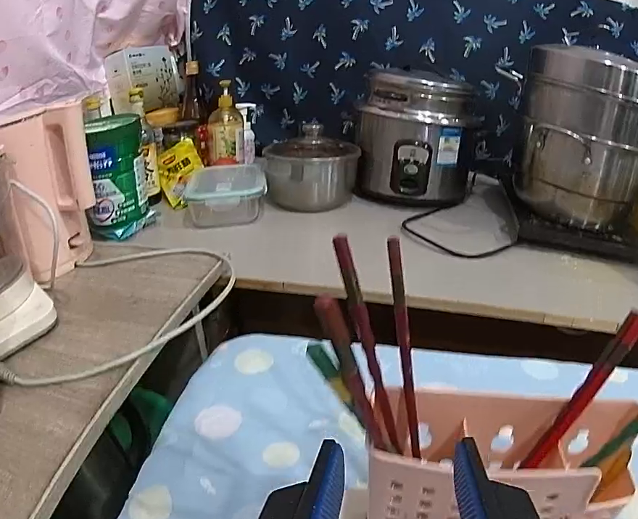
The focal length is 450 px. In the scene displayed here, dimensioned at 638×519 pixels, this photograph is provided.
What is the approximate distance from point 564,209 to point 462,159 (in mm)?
226

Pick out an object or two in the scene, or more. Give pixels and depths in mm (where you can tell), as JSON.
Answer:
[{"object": "steel steamer pot", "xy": [592, 139], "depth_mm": 612}, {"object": "pink kettle", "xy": [48, 190]}, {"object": "rice cooker", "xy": [415, 143], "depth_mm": 793}, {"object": "pink perforated holder", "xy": [549, 502], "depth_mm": 207}, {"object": "blue dotted tablecloth", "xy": [222, 430], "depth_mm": 420}]

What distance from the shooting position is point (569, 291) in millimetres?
595

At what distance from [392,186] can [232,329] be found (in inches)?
15.70

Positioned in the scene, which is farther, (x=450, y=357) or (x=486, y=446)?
(x=450, y=357)

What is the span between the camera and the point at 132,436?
61.7 centimetres

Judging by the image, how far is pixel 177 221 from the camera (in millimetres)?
826

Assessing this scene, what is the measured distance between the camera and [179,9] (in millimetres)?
1011

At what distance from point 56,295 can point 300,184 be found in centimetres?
46.5

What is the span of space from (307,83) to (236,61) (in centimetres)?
20.8

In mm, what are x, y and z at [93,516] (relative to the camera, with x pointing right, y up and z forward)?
(-328, -325, 480)

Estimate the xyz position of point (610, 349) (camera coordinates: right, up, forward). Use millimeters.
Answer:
(179, -51, 230)

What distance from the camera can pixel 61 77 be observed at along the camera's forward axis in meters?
0.697

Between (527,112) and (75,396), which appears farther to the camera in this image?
(527,112)

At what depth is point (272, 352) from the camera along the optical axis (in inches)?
21.09

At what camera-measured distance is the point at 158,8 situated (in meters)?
0.922

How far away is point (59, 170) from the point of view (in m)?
0.544

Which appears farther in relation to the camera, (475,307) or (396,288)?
(475,307)
